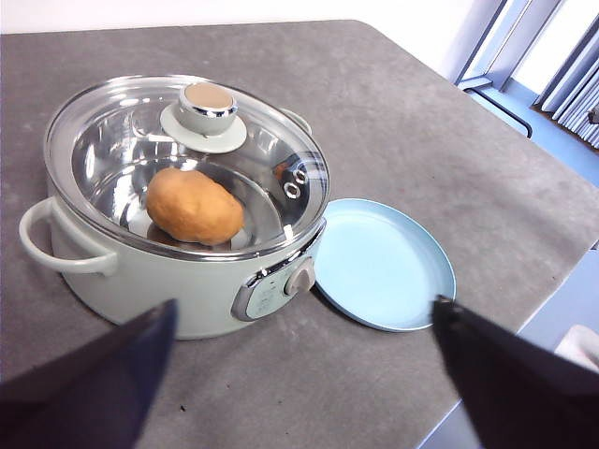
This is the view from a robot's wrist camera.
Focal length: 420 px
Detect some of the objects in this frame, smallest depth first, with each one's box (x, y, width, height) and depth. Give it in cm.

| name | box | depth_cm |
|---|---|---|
| glass pot lid | [44, 76, 285, 184] | 39.1 |
| electric cooking pot | [20, 76, 309, 263] | 39.1 |
| light blue plate | [315, 199, 141, 133] | 52.9 |

